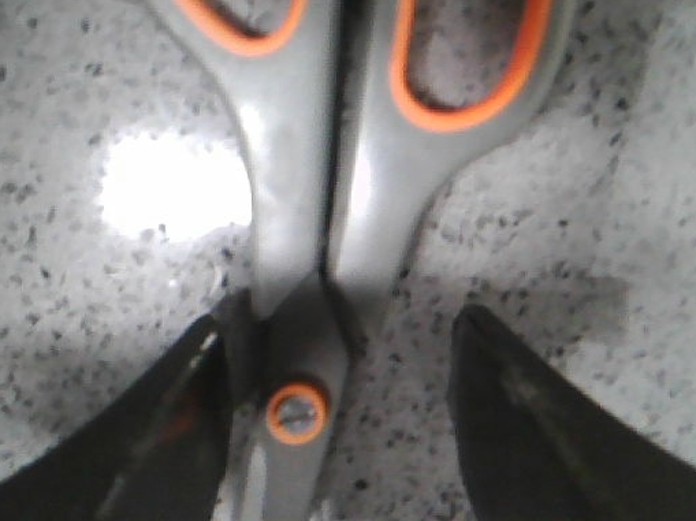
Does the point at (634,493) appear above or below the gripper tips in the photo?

below

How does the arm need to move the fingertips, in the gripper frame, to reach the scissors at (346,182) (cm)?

left: 0.1 cm, up: 3.0 cm and forward: 0.7 cm

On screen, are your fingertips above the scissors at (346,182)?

no

